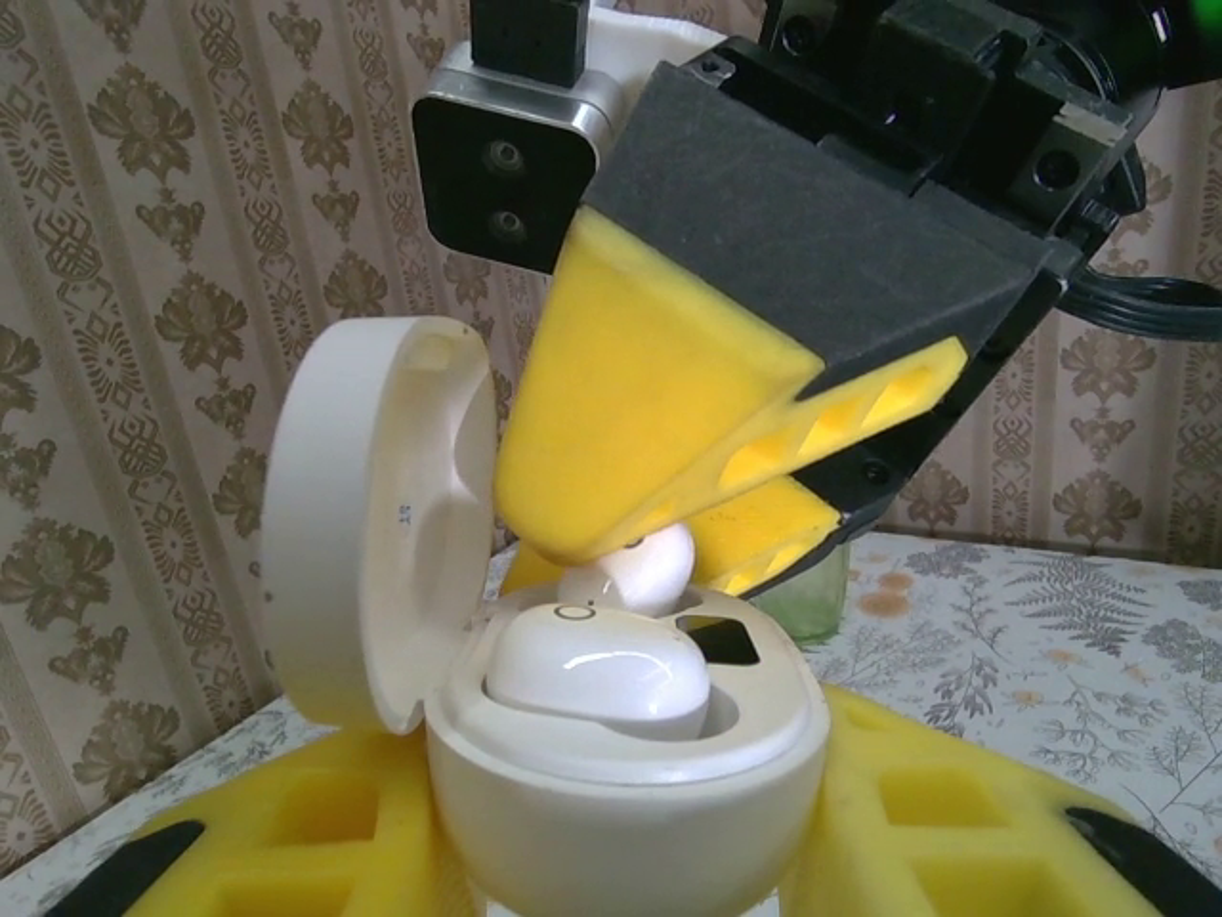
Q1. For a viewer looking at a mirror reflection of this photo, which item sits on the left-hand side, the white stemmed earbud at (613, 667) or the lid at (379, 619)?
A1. the white stemmed earbud

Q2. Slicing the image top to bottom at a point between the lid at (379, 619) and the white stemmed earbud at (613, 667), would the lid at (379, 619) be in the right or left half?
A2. left

